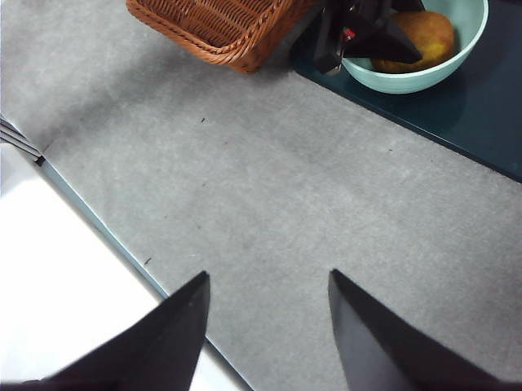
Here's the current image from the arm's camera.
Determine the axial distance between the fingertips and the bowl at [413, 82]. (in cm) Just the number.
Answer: 20.0
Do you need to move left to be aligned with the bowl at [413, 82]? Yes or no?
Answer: no
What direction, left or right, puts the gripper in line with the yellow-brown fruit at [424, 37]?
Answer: right
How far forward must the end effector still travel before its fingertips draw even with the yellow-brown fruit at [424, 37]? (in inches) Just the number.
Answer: 8.6
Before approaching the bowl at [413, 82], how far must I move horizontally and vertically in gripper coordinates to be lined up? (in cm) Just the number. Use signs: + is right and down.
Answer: 11.5, -4.9
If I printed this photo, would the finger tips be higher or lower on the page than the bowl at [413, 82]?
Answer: lower
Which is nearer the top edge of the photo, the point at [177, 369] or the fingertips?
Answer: the fingertips
